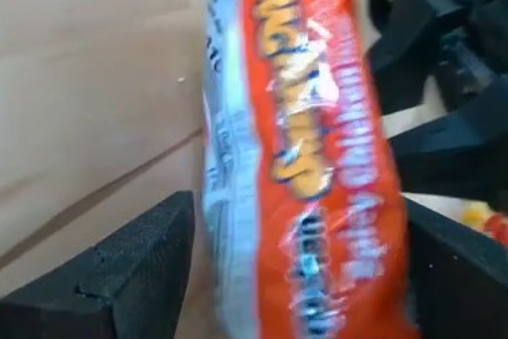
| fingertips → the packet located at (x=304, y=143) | 1.2in |
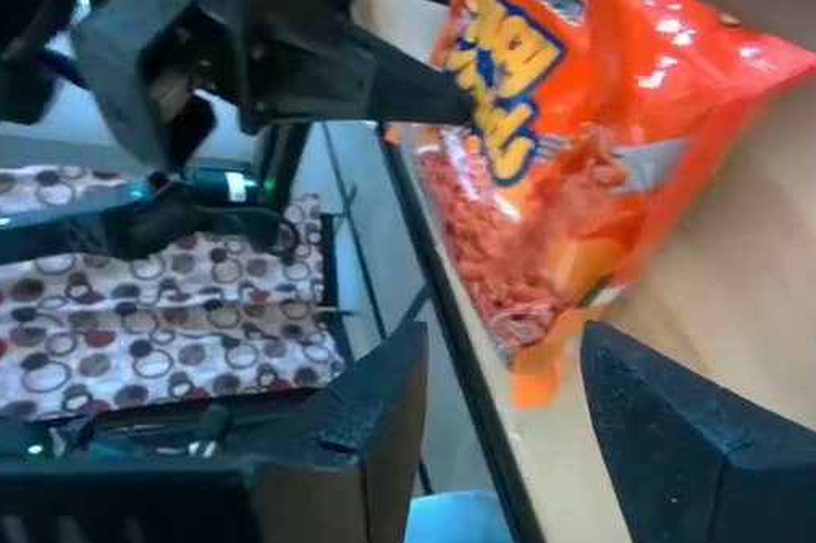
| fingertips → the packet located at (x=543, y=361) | 3.1in |
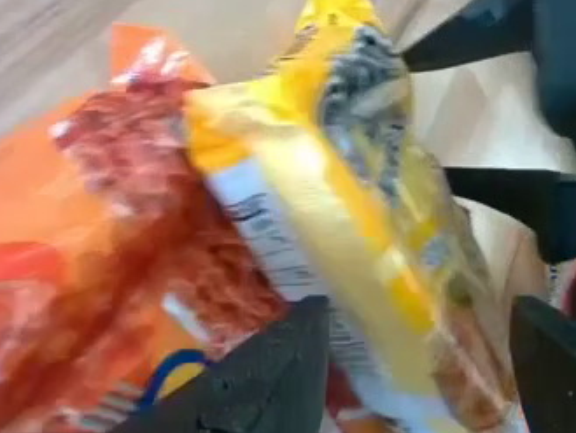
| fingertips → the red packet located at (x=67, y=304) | 2.6in |
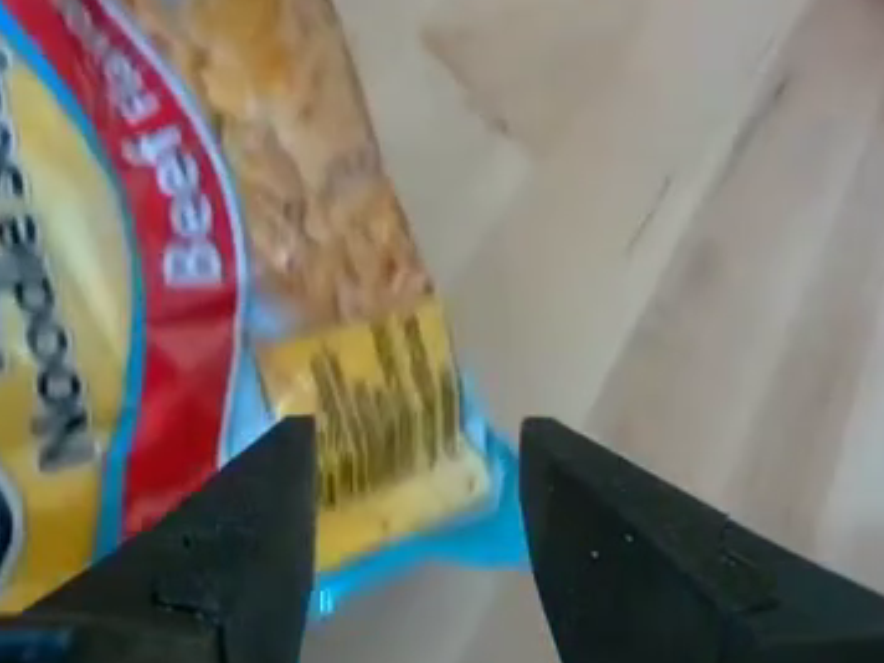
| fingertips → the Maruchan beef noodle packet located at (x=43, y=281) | 2.3in |
